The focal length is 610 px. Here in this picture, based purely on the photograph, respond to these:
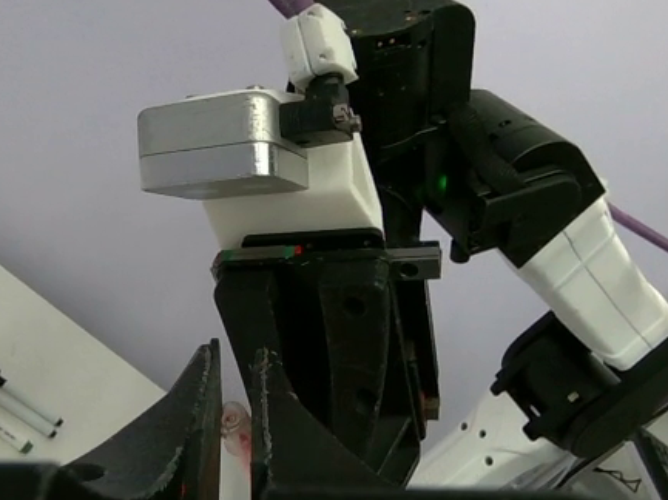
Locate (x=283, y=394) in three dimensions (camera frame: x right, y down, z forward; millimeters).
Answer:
(-9, 26, 108)

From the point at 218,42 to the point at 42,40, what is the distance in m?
0.216

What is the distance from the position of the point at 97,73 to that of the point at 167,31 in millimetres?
100

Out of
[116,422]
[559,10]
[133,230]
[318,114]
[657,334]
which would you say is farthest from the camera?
[133,230]

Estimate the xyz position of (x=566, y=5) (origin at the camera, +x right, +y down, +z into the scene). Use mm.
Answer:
(255, -269, 714)

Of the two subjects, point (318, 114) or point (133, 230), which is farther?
point (133, 230)

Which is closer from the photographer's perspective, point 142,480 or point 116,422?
point 142,480

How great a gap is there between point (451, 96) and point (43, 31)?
624 mm

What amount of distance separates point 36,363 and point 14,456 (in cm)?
14.0

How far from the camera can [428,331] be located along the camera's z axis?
0.755ft

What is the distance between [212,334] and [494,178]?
0.591 meters

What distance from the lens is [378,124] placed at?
9.84 inches

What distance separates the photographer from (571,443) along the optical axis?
462 mm

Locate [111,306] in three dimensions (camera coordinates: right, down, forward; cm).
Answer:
(-30.1, 7.6, 79.1)

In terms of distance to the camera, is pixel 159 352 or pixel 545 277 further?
pixel 159 352

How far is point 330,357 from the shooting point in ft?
0.651

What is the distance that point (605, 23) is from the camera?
721 mm

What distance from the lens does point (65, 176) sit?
74.8 centimetres

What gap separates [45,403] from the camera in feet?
1.978

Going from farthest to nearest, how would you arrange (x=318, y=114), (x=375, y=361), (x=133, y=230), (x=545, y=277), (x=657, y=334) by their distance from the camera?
(x=133, y=230), (x=657, y=334), (x=545, y=277), (x=375, y=361), (x=318, y=114)

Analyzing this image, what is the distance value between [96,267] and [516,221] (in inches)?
24.87

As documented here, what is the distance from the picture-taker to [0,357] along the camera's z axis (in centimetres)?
60.9

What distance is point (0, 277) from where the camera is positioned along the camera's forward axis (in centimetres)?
71.6
